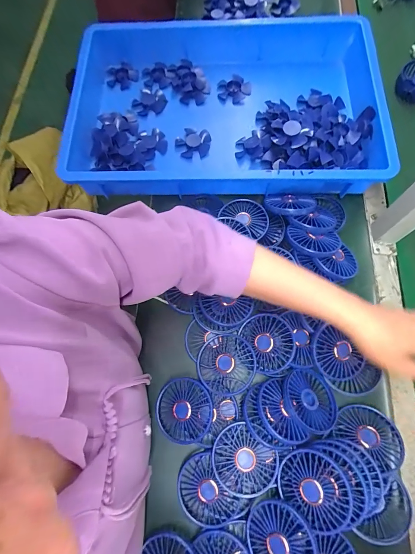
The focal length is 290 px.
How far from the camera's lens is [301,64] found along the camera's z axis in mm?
620

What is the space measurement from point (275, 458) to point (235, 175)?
42.0cm

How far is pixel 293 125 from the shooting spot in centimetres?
50.0

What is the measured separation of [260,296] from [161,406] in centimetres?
23.1

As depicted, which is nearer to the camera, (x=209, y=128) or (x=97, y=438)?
(x=97, y=438)

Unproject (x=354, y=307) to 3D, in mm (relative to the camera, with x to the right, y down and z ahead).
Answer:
(164, 34, 320)

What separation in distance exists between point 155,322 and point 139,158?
0.310m

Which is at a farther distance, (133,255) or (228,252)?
(228,252)

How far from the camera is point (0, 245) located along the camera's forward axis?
19.0cm

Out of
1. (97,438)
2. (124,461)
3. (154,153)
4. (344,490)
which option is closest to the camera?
(97,438)

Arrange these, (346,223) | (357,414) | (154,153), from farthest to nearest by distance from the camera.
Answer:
(154,153), (346,223), (357,414)

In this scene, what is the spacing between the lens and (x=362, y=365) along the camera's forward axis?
42.5 cm

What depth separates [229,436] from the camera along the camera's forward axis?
1.307 feet

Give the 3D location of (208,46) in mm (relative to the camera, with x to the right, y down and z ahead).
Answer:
(1, -472, 584)

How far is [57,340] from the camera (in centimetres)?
23.1

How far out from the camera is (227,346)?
1.473 feet

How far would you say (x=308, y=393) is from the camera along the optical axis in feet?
1.363

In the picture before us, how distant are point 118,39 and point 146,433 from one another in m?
0.700

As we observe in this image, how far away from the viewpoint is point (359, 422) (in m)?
0.406

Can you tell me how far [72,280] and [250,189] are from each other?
1.216 ft

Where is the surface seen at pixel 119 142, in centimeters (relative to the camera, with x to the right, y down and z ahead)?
(-16.7, -25.6, 54.3)

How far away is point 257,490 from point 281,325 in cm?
22.0

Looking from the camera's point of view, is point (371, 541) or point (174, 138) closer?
point (371, 541)
